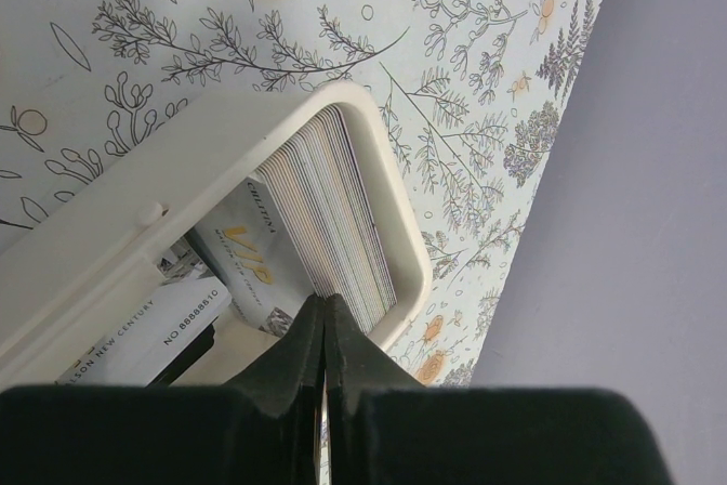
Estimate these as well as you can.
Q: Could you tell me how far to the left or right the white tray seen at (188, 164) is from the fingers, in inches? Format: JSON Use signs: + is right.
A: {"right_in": -1.3}
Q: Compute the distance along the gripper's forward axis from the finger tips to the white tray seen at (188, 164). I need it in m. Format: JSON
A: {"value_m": 0.008}
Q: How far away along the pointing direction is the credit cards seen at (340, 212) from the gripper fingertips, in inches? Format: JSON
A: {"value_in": 0.4}
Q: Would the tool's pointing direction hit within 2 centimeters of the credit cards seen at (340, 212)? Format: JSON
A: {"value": false}
